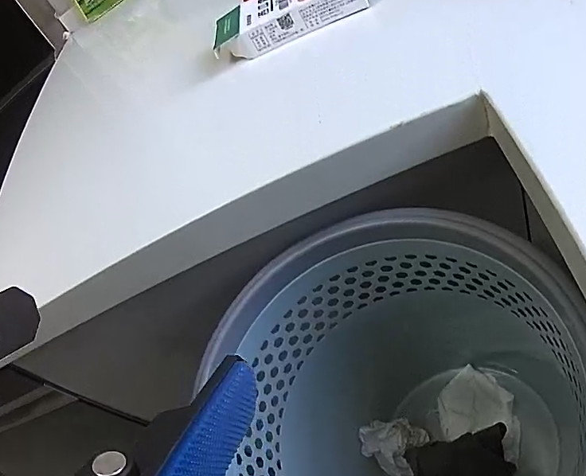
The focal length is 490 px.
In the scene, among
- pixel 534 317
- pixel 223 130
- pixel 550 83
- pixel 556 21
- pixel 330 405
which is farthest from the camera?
pixel 330 405

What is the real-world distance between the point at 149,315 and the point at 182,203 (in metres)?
0.123

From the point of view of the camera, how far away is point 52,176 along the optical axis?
438mm

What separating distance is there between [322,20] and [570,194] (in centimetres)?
23.6

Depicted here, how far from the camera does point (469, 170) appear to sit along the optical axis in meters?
0.293

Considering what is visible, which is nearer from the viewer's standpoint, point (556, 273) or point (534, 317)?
point (556, 273)

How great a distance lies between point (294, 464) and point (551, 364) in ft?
0.722

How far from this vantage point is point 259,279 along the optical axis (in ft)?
1.096

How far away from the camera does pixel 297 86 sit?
1.043 ft

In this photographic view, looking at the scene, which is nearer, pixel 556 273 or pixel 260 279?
pixel 556 273

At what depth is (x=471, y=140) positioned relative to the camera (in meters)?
0.269

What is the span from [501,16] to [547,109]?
94 mm

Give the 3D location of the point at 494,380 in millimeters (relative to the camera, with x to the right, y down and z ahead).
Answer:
(200, 147, 452)

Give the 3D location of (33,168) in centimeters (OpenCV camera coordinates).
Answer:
(-28.8, -7.3, 47.7)

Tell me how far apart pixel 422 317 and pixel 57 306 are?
0.296m

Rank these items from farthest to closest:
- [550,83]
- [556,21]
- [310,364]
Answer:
[310,364] > [556,21] > [550,83]

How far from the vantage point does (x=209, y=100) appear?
1.185 ft

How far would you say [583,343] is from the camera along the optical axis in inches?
8.22

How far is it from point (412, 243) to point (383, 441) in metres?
0.239

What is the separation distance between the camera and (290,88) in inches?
12.56

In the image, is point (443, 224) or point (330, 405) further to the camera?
point (330, 405)

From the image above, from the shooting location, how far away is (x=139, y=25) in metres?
0.559

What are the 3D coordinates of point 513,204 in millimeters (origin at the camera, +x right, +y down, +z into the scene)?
(153, -24, 317)
